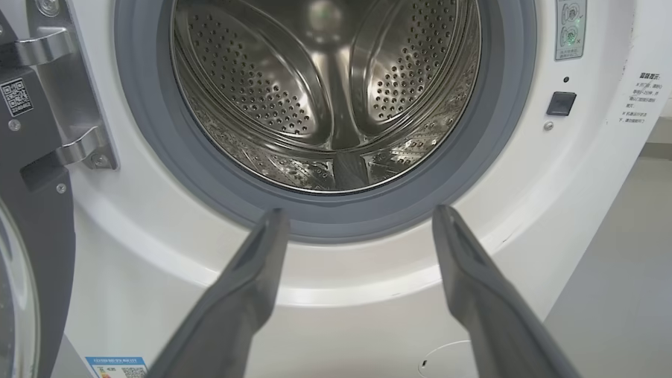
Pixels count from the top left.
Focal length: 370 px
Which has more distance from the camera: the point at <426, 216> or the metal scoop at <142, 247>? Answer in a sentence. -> I don't see the metal scoop anywhere in the frame.
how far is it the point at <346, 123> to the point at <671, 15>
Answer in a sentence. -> The actual distance between the point at <346, 123> and the point at <671, 15> is close to 18.8 inches.
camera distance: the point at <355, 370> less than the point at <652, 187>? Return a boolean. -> true
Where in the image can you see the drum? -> <330, 54>
